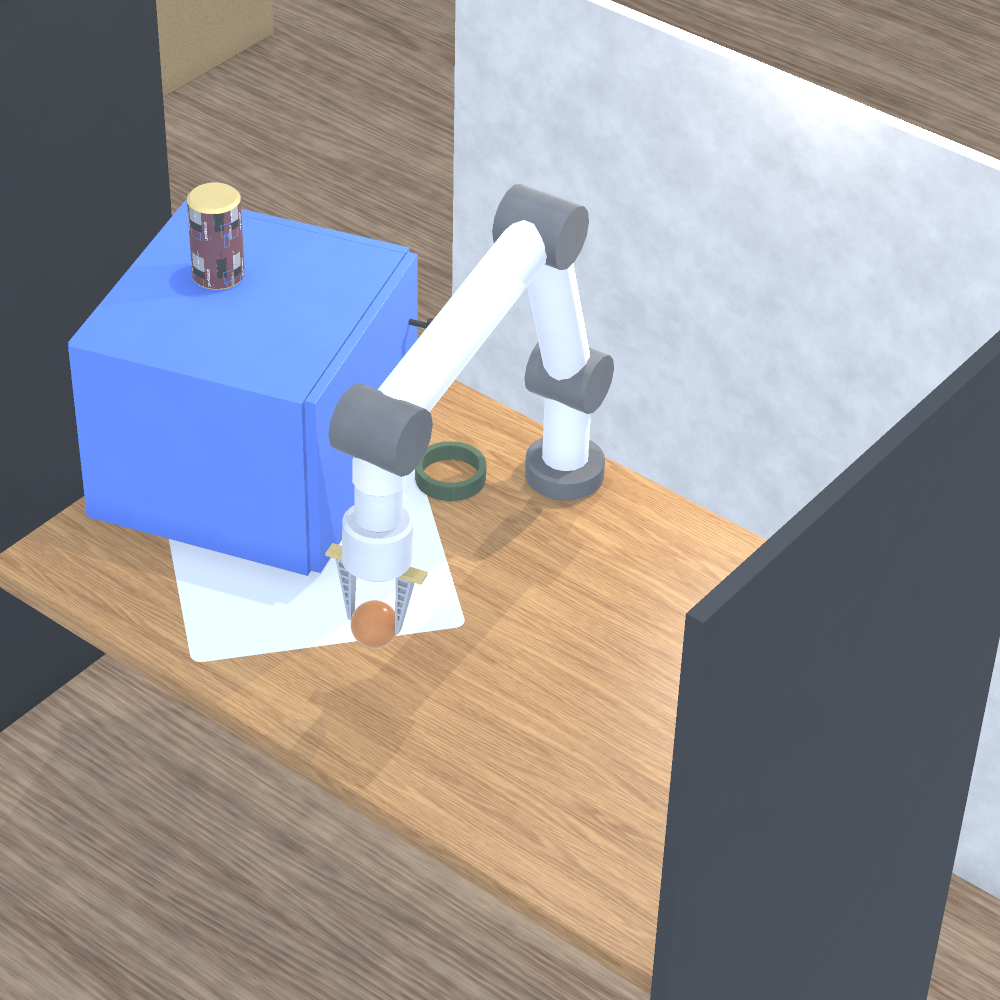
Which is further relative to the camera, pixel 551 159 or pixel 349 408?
pixel 551 159

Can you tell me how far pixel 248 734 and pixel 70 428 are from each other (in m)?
0.928

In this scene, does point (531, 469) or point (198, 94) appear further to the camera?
point (198, 94)

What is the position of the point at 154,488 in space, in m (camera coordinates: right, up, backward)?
(-0.433, 0.014, -3.248)

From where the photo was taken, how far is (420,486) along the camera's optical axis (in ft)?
11.073

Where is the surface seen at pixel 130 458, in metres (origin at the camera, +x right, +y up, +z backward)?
(-0.460, 0.052, -3.229)

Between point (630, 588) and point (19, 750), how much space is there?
120.1 cm

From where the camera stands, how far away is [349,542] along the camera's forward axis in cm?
293.6

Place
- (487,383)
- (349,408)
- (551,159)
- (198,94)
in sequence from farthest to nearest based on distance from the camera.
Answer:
(198,94) → (487,383) → (551,159) → (349,408)

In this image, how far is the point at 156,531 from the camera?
3295 millimetres

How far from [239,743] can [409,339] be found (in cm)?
91.6

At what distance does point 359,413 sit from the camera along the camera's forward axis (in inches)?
111.77

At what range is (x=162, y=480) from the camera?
323.4 cm

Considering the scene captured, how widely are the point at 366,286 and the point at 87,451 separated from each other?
0.406 m

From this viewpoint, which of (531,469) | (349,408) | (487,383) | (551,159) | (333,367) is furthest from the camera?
(487,383)

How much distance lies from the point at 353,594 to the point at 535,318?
422 millimetres

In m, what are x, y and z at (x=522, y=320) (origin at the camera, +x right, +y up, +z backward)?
(0.033, 0.265, -3.823)

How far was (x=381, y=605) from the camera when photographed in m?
3.032

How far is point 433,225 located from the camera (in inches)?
200.24

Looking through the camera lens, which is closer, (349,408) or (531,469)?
(349,408)

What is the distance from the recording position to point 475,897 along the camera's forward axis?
12.410ft

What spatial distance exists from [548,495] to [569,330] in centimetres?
27.7

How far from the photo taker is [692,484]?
3767 mm
